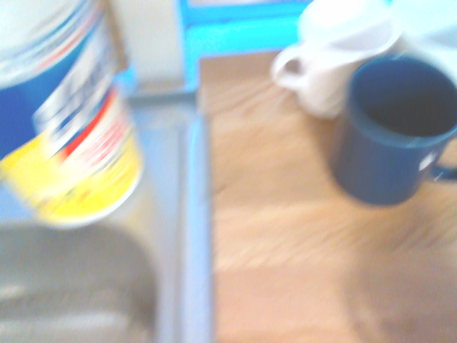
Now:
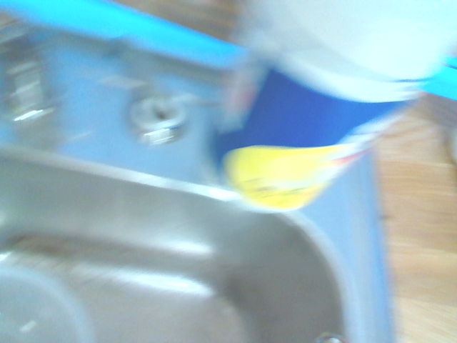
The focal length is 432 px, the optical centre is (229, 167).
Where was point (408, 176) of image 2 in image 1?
[249, 141]
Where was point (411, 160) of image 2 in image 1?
[253, 124]
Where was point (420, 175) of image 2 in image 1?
[262, 136]
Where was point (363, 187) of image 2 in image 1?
[196, 163]
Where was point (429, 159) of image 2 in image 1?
[274, 118]
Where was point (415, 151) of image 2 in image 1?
[257, 115]
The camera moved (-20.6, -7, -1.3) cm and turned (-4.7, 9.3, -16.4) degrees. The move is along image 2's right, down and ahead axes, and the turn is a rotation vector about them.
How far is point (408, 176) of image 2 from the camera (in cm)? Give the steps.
Match in image 1: (249, 141)
Lens distortion: small
With the camera's turn undone = (249, 141) rotated by (4.7, -9.3, 16.4) degrees = (191, 102)
Shift in x = 191 - 408 = -217 px
Pixels from centre = 191 - 229 = -38 px
Depth = (focal length * move right - pixels from centre * move ahead) / shift = (432 * (-20.6) - (-38) * (-1.3)) / (-217) = (-8899.2 - 49.4) / (-217) = -8948.6 / (-217) = 41.2 cm
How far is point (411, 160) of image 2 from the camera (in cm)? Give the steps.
Match in image 1: (253, 124)
Lens distortion: small
With the camera's turn undone = (253, 124) rotated by (4.7, -9.3, 16.4) degrees = (200, 87)
Shift in x = 200 - 411 = -211 px
Pixels from centre = 200 - 229 = -29 px
Depth = (focal length * move right - pixels from centre * move ahead) / shift = (432 * (-20.6) - (-29) * (-1.3)) / (-211) = (-8899.2 - 37.7) / (-211) = -8936.9 / (-211) = 42.4 cm
